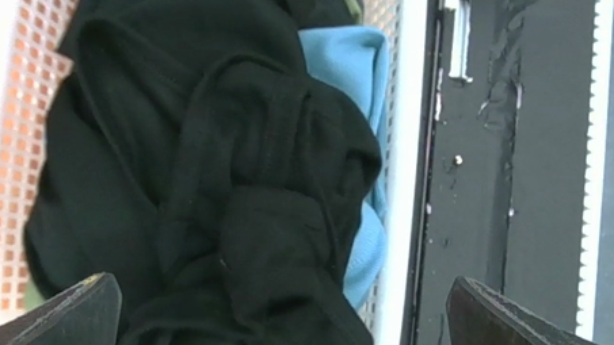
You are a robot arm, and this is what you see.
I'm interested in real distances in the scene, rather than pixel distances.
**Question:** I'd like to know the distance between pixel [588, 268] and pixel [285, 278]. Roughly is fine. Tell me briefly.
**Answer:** approx 292 millimetres

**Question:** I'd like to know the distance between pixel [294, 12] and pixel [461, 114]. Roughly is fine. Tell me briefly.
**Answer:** approx 194 millimetres

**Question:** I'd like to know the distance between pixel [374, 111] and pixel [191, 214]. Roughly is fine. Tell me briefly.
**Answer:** approx 134 millimetres

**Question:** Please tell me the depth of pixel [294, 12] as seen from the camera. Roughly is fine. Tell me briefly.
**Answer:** The camera is 316 millimetres from pixel [294, 12].

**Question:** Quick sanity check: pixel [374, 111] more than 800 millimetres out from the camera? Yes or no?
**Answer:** No.

